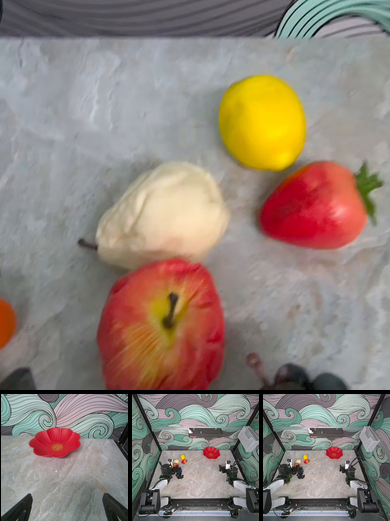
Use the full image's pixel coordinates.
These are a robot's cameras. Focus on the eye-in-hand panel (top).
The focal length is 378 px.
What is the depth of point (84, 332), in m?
0.23
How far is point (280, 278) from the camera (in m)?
0.26
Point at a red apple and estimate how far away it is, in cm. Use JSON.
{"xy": [160, 337], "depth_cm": 17.2}
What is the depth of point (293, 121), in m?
0.29
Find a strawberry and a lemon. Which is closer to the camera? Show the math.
Strawberry: pixel (314, 205), depth ≈ 25.3 cm
Lemon: pixel (262, 123), depth ≈ 28.6 cm
Depths: 25.3 < 28.6
Answer: strawberry
